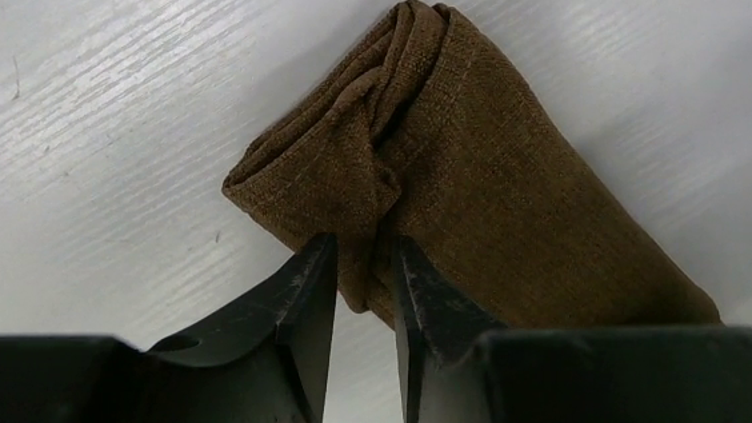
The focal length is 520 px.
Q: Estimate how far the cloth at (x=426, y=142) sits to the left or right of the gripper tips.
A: 1.8 cm to the right
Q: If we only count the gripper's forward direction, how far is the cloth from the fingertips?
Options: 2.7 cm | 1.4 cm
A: 2.7 cm
